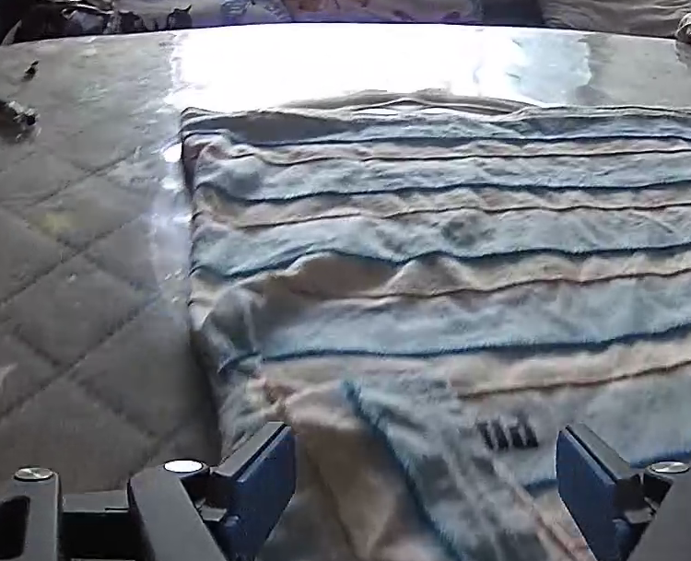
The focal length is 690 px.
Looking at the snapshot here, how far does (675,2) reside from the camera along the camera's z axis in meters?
1.985

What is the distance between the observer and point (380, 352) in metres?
0.253

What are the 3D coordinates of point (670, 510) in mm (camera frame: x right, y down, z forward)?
(44, 32, 83)

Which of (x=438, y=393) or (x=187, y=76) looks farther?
(x=187, y=76)

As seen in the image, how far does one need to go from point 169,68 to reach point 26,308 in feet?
0.985

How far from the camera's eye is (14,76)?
49.8 cm

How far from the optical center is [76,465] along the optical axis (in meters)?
0.207

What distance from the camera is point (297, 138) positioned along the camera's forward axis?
41.2cm

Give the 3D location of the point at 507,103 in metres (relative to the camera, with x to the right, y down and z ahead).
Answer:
(0.116, -0.129, 0.478)

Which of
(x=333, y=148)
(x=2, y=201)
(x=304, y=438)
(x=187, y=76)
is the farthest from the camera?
(x=187, y=76)

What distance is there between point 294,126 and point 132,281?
6.78 inches

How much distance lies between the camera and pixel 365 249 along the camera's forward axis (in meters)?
0.309

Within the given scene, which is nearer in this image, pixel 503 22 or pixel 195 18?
pixel 195 18

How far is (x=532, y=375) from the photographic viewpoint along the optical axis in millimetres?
245

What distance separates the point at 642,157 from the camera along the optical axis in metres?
0.415

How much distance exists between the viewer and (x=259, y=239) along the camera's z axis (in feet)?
1.034

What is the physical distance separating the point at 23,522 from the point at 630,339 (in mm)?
241

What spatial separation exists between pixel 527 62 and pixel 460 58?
62 mm

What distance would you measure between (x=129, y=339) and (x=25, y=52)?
1.387ft

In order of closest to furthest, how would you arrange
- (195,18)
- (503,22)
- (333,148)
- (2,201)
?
1. (2,201)
2. (333,148)
3. (195,18)
4. (503,22)

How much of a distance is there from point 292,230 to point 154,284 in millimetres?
71

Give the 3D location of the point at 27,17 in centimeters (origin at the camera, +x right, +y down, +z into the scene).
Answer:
(-74.7, -59.2, 137.3)

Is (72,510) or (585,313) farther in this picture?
(585,313)
